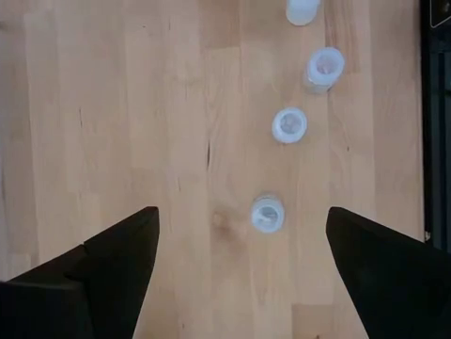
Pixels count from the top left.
[request] Direction to move the vial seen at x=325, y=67 so it's aligned with the gripper (right/left, image frame)?
[reply] left
[request] For the vial to reach the white cap seen at x=289, y=123, which vertical direction in the image does it need to move?
[reply] down
[request] Direction to move the white cap seen at x=289, y=123 so it's aligned with the gripper (right/left, image frame)?
[reply] left
